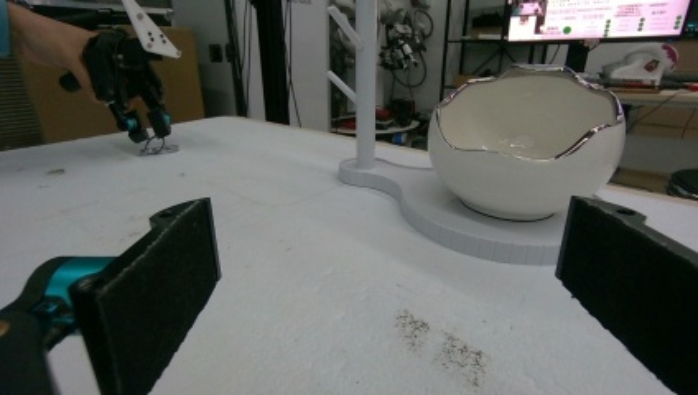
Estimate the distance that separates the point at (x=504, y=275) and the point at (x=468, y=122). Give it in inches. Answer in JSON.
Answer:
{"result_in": 5.3}
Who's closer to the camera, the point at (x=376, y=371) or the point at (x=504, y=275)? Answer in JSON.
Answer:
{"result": "point at (x=376, y=371)"}
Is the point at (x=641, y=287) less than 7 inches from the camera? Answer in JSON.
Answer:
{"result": true}
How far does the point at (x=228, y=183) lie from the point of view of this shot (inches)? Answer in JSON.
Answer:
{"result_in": 15.0}
